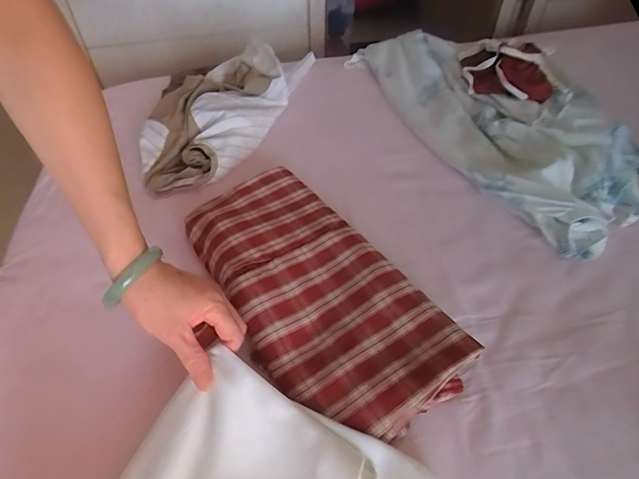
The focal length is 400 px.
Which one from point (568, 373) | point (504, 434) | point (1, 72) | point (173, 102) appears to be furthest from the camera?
point (173, 102)

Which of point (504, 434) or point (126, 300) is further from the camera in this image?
point (504, 434)

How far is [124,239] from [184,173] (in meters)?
0.298

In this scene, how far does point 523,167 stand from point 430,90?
0.246m

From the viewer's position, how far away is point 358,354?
1.261ft

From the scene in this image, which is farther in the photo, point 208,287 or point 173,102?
point 173,102

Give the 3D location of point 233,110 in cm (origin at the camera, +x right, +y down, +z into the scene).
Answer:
(-14.6, -21.9, 67.0)

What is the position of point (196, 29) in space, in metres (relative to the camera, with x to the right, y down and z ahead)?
(-0.362, -0.615, 1.153)

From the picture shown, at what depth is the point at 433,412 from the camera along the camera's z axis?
37.9 cm

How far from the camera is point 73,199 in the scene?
31.5cm

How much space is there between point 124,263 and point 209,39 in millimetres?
1099

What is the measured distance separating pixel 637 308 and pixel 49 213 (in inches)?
29.36

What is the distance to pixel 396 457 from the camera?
1.081 feet

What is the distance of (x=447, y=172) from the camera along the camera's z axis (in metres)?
0.630

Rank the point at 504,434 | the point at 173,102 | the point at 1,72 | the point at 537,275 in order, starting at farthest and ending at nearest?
the point at 173,102 > the point at 537,275 > the point at 504,434 > the point at 1,72

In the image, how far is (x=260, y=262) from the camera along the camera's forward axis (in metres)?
0.447

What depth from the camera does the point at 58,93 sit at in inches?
11.47

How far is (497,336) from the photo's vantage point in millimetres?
442

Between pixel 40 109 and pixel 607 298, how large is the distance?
59.3 cm

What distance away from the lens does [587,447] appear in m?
0.363

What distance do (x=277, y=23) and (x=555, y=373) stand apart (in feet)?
3.828

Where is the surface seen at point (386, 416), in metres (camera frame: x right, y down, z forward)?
(0.056, 0.151, 0.348)

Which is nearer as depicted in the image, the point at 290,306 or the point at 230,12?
the point at 290,306
